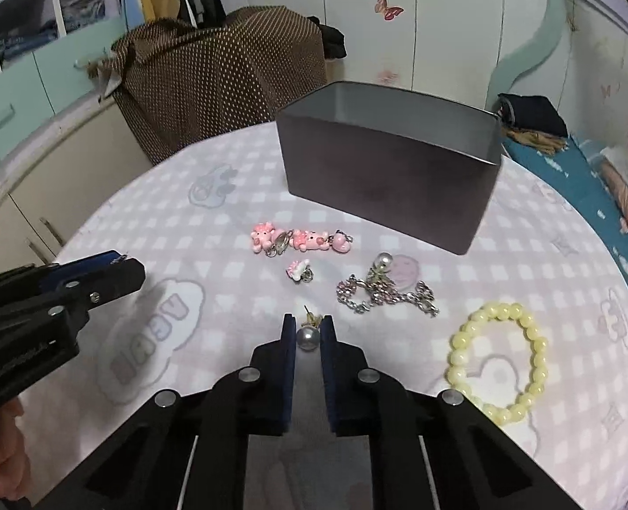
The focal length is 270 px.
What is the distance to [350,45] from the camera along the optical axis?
3.143 feet

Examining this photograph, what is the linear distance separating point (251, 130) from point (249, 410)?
1.036 ft

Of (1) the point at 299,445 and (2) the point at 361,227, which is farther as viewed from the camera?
(2) the point at 361,227

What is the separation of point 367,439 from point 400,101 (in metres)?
0.23

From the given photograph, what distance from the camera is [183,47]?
456mm

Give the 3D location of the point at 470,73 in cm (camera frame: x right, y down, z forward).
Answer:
(71.6, -82.4, 88.2)

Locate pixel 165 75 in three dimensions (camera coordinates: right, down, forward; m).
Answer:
(-0.385, -0.470, 0.519)

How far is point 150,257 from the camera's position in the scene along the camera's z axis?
182 millimetres

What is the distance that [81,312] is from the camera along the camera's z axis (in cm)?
8.0

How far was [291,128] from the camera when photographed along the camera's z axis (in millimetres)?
163

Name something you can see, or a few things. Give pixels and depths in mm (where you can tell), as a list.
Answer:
- small gold fitting (308, 338): 130 mm
- small pink-and-white charm (298, 271): 157 mm
- pale yellow bead bracelet (499, 357)
- open rectangular grey metal box (389, 189): 157 mm
- pearl (383, 262): 153 mm

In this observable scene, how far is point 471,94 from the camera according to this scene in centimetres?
95.9

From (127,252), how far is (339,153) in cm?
18.3

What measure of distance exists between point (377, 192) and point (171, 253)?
151mm

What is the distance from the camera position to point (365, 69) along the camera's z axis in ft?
3.40

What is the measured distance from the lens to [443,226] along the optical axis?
0.501 feet

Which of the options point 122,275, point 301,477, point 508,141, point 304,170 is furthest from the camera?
point 508,141

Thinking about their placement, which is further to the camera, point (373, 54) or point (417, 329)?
point (373, 54)
